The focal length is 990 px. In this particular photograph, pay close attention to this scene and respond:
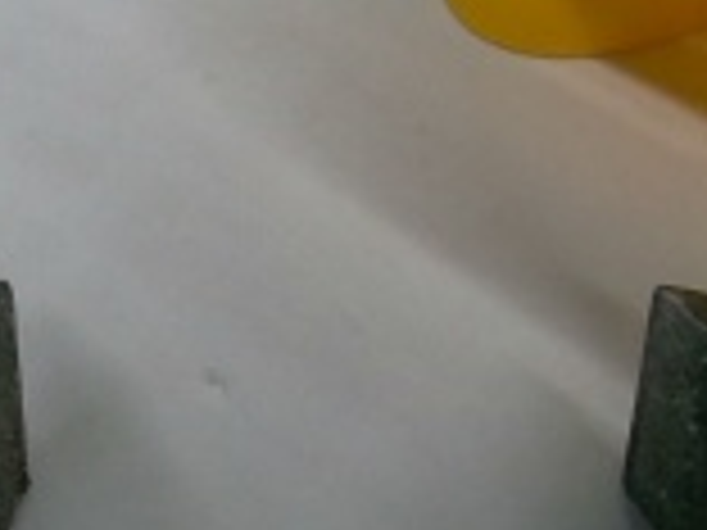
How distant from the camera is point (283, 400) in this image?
0.109 meters

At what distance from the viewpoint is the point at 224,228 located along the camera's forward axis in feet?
0.393

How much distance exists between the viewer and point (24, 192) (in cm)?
12.0

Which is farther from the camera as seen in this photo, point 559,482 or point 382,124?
point 382,124

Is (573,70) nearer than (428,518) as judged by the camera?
No

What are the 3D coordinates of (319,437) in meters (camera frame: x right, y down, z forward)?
(-0.004, 0.019, 0.107)

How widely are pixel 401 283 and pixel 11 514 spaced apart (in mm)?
51

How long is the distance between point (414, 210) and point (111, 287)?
0.038 m

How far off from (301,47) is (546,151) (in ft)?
0.117

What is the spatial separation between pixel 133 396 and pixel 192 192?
0.028 meters

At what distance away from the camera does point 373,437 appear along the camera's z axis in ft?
0.352

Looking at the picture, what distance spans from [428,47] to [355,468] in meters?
0.062

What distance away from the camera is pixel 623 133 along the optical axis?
0.133 meters

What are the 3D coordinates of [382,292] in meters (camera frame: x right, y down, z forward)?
(0.003, 0.003, 0.117)

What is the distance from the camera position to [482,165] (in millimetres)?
128

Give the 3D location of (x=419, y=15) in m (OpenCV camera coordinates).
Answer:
(0.009, -0.035, 0.141)

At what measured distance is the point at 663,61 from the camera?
14.0cm

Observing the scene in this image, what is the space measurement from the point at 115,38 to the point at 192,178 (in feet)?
0.086

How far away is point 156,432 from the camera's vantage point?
0.345 feet

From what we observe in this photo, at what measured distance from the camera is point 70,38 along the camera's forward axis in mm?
134

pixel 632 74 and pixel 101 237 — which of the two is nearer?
pixel 101 237
